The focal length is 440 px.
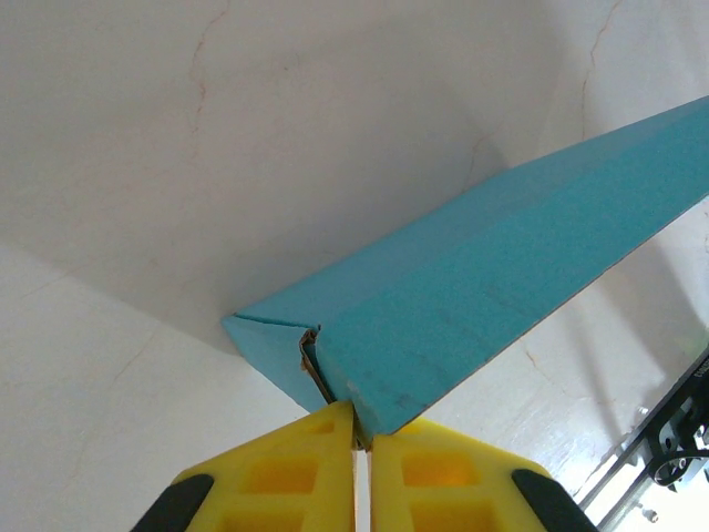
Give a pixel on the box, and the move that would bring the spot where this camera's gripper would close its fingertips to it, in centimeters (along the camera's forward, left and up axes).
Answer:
(465, 288), offset (0.3, -2.3, 3.0)

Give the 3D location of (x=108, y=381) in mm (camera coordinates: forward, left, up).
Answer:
(187, 107, -50)

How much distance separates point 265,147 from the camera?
21.5cm

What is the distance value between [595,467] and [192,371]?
0.310 meters

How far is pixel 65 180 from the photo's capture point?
0.179 m

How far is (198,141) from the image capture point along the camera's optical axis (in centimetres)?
20.2

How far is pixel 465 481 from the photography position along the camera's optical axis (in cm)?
6.9

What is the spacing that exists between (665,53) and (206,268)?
1.346 ft

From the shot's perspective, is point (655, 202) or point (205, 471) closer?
point (205, 471)

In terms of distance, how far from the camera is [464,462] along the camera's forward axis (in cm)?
6.9

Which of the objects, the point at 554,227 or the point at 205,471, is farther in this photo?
the point at 554,227

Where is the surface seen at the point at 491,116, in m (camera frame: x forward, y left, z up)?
(0.280, -0.088, 0.096)

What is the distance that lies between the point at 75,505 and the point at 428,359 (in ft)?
0.602

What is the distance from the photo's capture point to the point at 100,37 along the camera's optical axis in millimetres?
183

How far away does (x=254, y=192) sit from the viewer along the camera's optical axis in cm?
21.4

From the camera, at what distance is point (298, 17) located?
22.2 centimetres

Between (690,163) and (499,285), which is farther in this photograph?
(690,163)

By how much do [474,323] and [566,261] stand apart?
0.100ft
